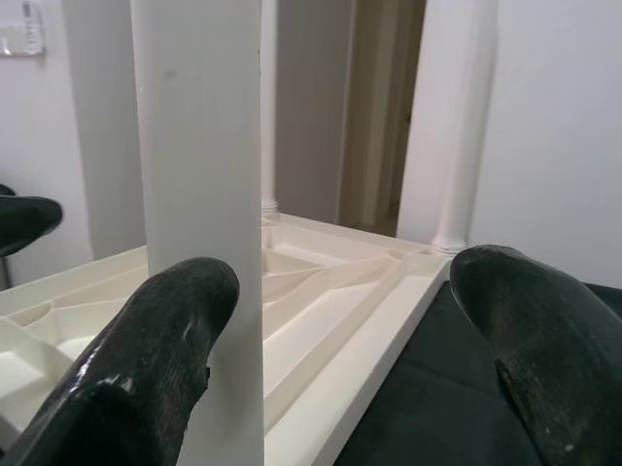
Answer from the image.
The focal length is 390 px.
Checking: how far is the spot at pixel column 191, row 69 from my camera right now?
Answer: 93 millimeters
Which is closer to the camera if you compare the spot at pixel column 44, row 206 and the spot at pixel column 89, row 83?
Answer: the spot at pixel column 44, row 206
Work out whether the spot at pixel column 239, row 241 or the spot at pixel column 445, row 377 is the more distant one.
Answer: the spot at pixel column 445, row 377
